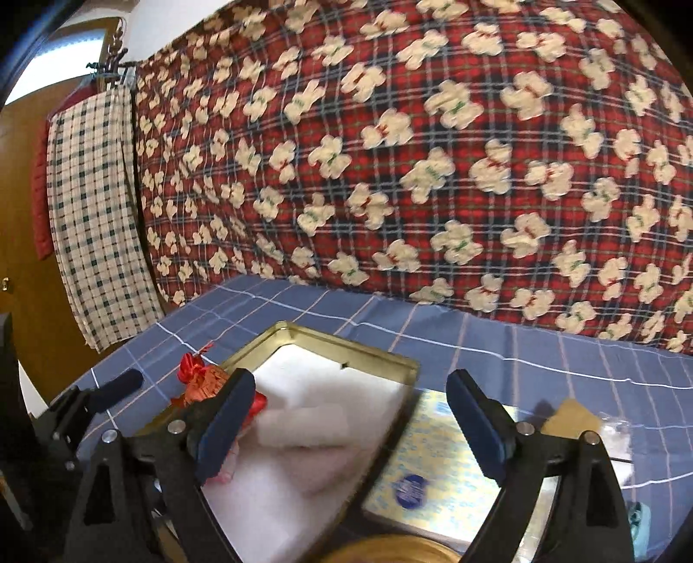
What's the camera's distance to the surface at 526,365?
30.3 cm
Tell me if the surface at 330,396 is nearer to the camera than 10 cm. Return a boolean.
False
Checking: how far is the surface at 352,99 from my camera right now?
31.9 cm
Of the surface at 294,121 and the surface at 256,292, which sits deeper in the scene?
The surface at 256,292
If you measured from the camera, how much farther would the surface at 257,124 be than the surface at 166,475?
35.4 cm
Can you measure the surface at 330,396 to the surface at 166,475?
24.8 cm
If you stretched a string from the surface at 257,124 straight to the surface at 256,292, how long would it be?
34.9 cm
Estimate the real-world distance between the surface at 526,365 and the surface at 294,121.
52.3 cm
